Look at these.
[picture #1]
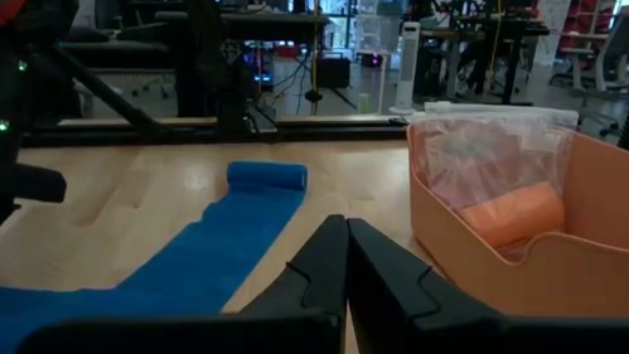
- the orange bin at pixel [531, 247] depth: 26.2 cm
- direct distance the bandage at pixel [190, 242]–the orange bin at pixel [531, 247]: 31.8 cm
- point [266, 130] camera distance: 74.5 cm
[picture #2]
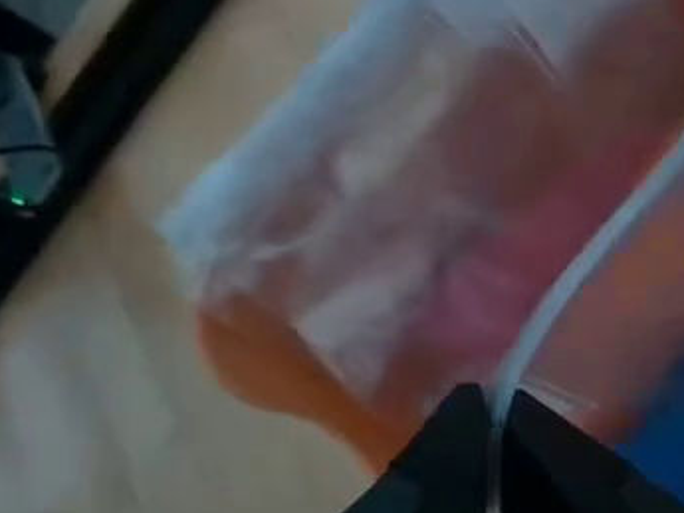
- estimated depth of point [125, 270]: 44.8 cm
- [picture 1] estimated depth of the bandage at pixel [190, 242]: 43.0 cm
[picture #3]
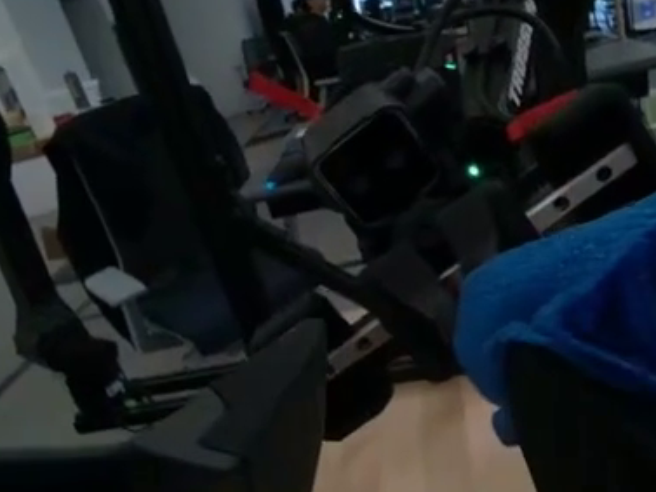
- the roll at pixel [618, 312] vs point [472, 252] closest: The roll at pixel [618, 312]
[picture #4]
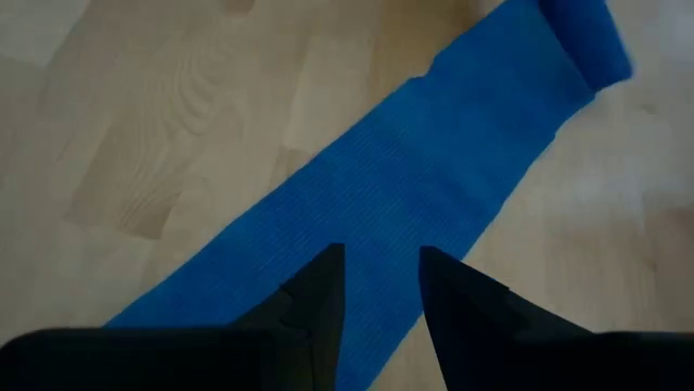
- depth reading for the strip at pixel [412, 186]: 21.3 cm
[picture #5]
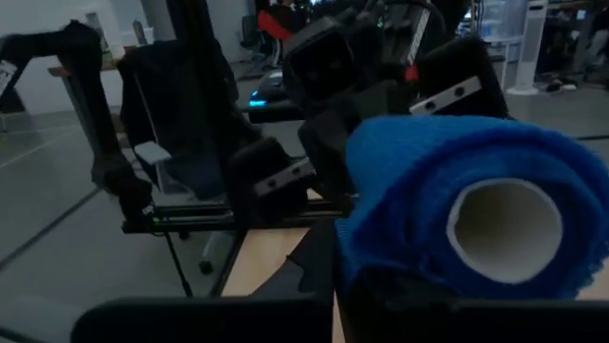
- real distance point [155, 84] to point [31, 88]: 438.8 cm
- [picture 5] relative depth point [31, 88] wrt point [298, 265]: 449.0 cm
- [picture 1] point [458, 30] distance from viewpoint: 441.7 cm
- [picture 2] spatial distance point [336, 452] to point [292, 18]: 26.9 cm
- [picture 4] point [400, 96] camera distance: 23.8 cm
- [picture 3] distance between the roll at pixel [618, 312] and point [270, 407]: 5.1 cm
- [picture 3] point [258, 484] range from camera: 6.6 cm
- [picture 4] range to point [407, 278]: 18.9 cm
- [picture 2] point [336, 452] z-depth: 29.4 cm
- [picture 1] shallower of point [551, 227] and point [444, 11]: Point [551, 227]
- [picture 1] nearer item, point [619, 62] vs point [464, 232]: Point [464, 232]
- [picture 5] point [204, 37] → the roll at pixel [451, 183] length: 51.1 cm
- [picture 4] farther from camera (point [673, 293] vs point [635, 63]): Point [635, 63]
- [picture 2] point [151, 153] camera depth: 47.1 cm
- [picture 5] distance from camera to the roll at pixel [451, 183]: 7.2 cm
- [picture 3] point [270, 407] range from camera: 7.0 cm
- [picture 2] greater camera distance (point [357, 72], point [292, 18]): Point [292, 18]
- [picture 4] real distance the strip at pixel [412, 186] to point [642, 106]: 24.1 cm
